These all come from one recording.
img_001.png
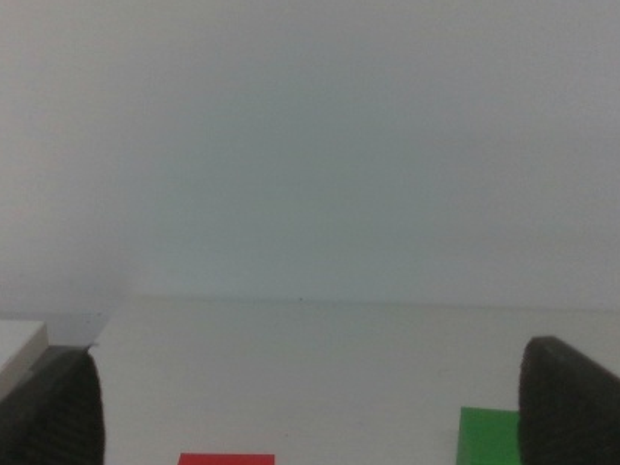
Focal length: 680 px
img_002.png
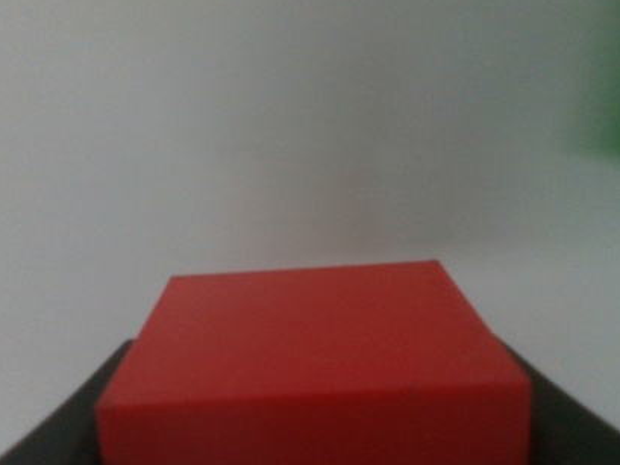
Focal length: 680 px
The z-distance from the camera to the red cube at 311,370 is 3.7 in.
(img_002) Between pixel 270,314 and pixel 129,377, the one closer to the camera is pixel 129,377.
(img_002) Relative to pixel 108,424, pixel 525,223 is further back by 3.4 in.
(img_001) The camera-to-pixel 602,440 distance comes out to 3.6 in.
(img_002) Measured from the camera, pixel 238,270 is 6.8 in away.
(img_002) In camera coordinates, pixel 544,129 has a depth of 6.6 in.
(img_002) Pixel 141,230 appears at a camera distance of 6.7 in.
